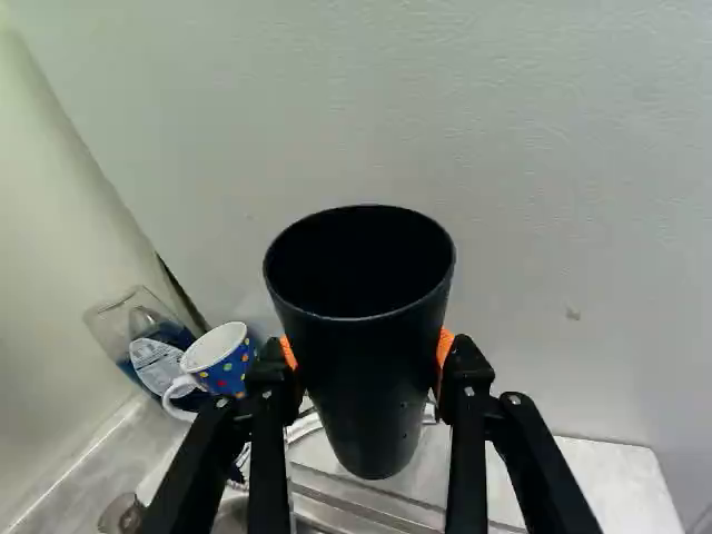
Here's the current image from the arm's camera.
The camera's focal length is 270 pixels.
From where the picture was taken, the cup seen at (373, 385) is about 9.5 cm away.
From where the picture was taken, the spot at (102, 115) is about 27.5 cm away.
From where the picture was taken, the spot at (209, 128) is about 23.9 cm away.
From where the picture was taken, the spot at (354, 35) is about 16.5 cm away.
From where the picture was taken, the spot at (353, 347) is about 8.3 cm away.
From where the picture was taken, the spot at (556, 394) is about 25.6 cm away.
